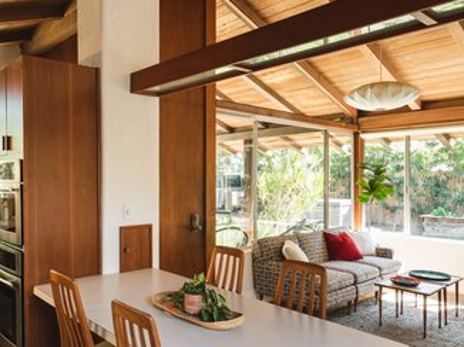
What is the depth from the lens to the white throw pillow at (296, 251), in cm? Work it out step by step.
Edge pixels: (282, 254), (306, 254)
Physical size across the view ≈ 26.9 cm
Apparent size = 306 - 282 = 24 px
Focal length ≈ 420 px
Depth = focal length * physical size / apparent size = 420 * 26.9 / 24 = 470.8 cm
